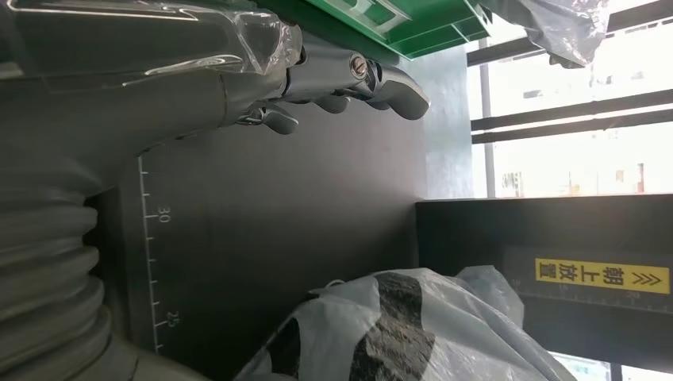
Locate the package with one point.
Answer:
[398, 334]

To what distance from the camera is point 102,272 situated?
4.73 inches

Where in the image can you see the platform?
[278,223]
